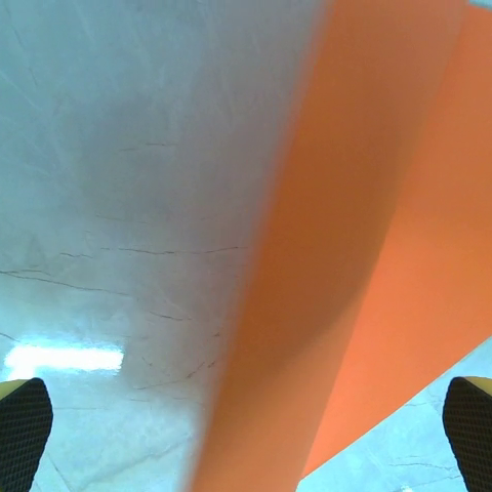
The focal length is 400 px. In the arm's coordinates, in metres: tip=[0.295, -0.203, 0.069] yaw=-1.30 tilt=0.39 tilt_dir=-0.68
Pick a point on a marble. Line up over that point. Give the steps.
Marble: pixel (100, 135)
Where the gripper would land: (197, 315)
Offset right in the image ≈ -0.027 m
Offset up in the image ≈ 0.061 m
Image right, in the arm's axes = (cos(yaw), sin(yaw)) = (cos(-1.30), sin(-1.30)) = (0.267, -0.964)
Image up, in the arm's axes = (-sin(yaw), cos(yaw)) = (0.964, 0.267)
Move = offset right * image right + offset up * image up = -0.027 * (0.267, -0.964) + 0.061 * (0.964, 0.267) = (0.052, 0.042) m
Target = tip + move = (0.295, -0.203) + (0.052, 0.042) = (0.347, -0.161) m
Distance to move = sqrt(0.052^2 + 0.042^2) = 0.067 m
Lined up before the move (within 0.02 m)? 0.067 >= 0.02, so no
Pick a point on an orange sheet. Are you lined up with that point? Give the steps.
Orange sheet: pixel (443, 91)
Where the gripper would land: (197, 315)
Offset right in the image ≈ 0.093 m
Offset up in the image ≈ 0.077 m
Image right, in the arm's axes = (cos(yaw), sin(yaw)) = (cos(-1.30), sin(-1.30)) = (0.267, -0.964)
Image up, in the arm's axes = (-sin(yaw), cos(yaw)) = (0.964, 0.267)
Move = offset right * image right + offset up * image up = 0.093 * (0.267, -0.964) + 0.077 * (0.964, 0.267) = (0.099, -0.069) m
Target = tip + move = (0.295, -0.203) + (0.099, -0.069) = (0.394, -0.272) m
Distance to move = sqrt(0.099^2 + (-0.069)^2) = 0.121 m
Lined up (within 0.02 m)? 0.121 >= 0.02, so no
